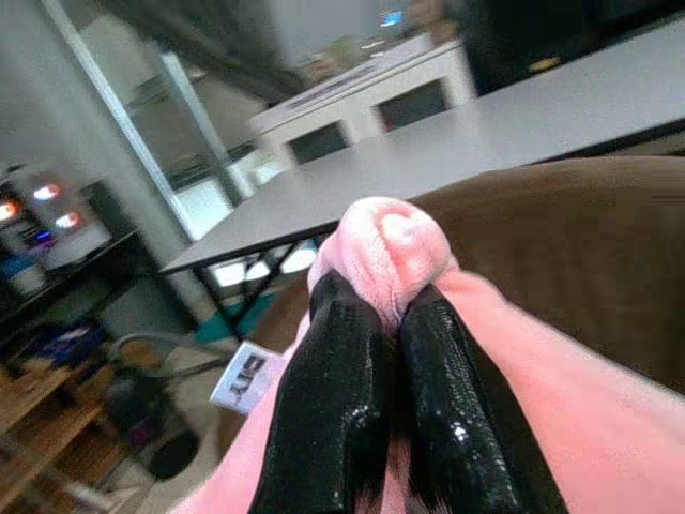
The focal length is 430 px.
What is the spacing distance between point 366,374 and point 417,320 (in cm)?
1.6

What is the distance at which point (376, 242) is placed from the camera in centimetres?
8.7

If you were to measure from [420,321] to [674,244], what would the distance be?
1.721ft

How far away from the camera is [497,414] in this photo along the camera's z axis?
61 mm

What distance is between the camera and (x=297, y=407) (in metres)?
0.062

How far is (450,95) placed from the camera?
124.9cm

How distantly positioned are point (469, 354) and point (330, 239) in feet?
0.133

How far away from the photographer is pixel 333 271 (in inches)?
3.54

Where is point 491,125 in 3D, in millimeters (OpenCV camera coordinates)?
(327, -279, 937)

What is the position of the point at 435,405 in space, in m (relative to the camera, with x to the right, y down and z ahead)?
(0.014, 0.022, 0.062)

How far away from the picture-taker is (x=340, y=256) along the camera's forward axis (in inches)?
3.51

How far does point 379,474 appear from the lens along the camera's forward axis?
0.207 ft

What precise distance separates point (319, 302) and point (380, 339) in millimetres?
16

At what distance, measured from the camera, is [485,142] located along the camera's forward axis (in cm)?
87.4

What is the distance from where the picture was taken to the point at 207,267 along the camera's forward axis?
3.200 ft

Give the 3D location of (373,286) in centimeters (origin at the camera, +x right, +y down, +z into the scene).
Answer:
(0.6, 0.6, 8.2)

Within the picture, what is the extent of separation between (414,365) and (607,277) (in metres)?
0.539
